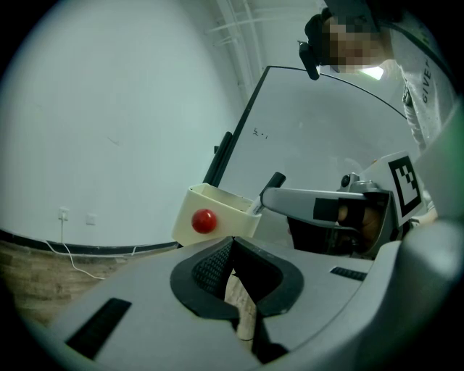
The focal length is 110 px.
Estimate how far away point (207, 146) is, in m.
1.77
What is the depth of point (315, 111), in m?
0.27
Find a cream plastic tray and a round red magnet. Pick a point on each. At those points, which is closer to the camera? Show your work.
Cream plastic tray: pixel (217, 209), depth ~ 14.0 cm
Round red magnet: pixel (204, 219), depth ~ 12.0 cm
Depths: 12.0 < 14.0
Answer: round red magnet
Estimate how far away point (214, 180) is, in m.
0.26
